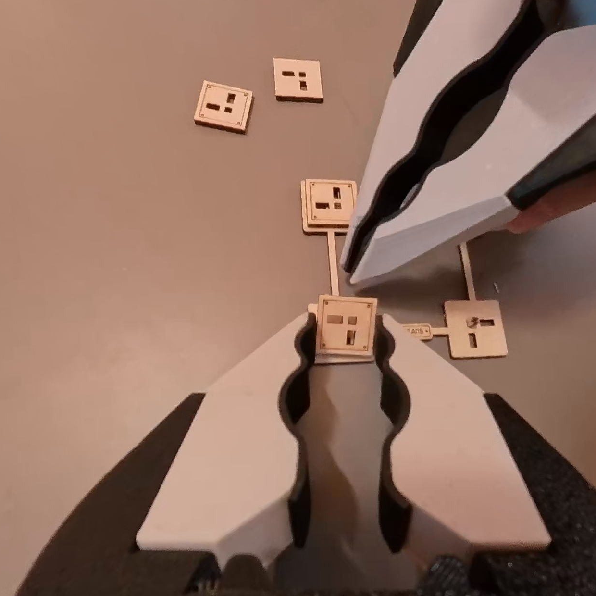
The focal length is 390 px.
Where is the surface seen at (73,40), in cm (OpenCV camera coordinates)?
(-9.8, -11.3, 21.3)

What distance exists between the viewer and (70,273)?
0.167m

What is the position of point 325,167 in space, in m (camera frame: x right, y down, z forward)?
(0.016, -0.059, 0.192)

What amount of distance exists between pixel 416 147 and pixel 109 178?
12.8 cm

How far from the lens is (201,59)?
8.39 inches

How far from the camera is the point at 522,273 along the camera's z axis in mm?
173

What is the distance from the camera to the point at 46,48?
0.690ft

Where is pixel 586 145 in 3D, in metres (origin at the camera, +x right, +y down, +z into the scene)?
(0.072, -0.037, 0.094)

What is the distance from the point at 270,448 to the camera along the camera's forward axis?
0.078 metres

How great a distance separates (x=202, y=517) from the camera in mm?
65

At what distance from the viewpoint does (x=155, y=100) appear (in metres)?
0.202

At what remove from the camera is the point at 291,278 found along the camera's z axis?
0.554 feet

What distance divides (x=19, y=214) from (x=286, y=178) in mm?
107

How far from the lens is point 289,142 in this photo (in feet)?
0.645

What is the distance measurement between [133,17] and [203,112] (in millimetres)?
65
